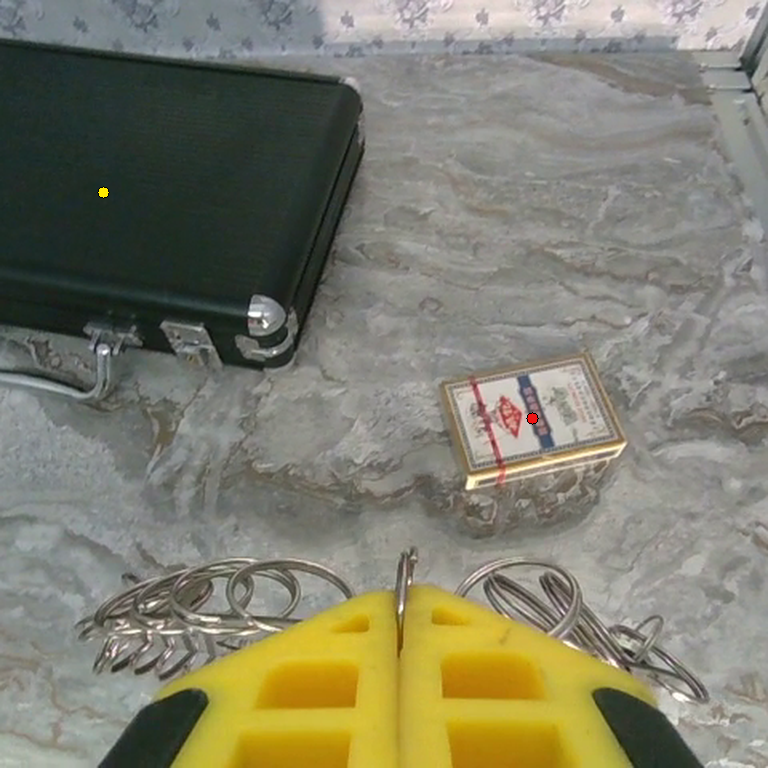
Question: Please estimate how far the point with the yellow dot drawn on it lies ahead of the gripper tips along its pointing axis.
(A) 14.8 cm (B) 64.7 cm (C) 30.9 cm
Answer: C

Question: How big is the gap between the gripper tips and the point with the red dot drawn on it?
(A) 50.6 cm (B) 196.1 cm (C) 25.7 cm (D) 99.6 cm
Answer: C

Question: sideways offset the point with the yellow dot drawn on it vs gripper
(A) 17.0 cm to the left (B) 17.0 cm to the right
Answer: A

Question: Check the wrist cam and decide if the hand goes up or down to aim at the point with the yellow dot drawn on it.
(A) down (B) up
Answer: B

